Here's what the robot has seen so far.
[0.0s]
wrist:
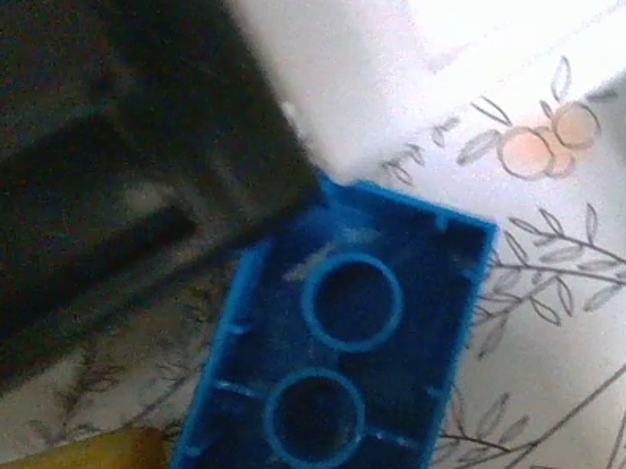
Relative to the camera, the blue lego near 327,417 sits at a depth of 10 cm.
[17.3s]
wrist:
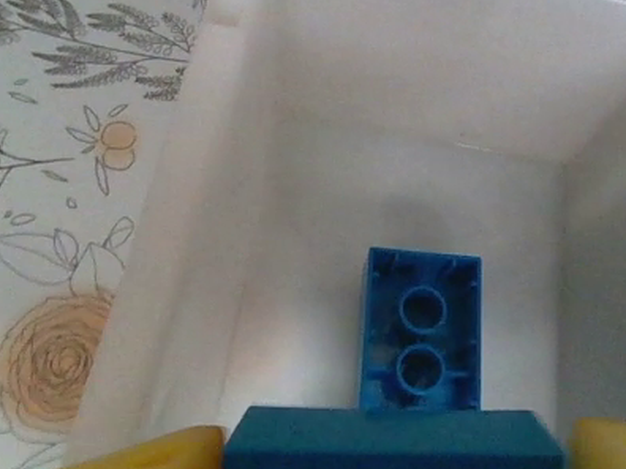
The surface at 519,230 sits 20 cm from the camera.
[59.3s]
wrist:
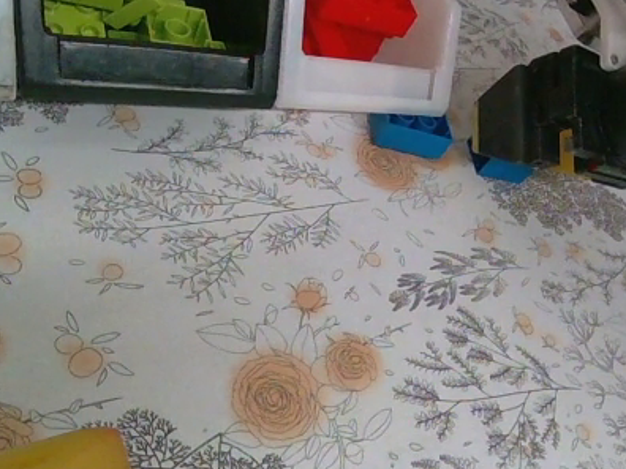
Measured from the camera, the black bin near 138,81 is 30 cm away.
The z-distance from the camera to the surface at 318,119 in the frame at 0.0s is 7 cm.
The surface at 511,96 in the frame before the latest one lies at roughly 17 cm from the camera.
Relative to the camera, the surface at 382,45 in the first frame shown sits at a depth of 7 cm.
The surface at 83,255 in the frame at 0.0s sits 7 cm from the camera.
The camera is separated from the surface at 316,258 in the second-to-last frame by 19 cm.
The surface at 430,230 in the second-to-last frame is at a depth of 20 cm.
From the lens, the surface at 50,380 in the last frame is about 24 cm away.
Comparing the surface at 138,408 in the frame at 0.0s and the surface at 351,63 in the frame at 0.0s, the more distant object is the surface at 138,408 in the frame at 0.0s.
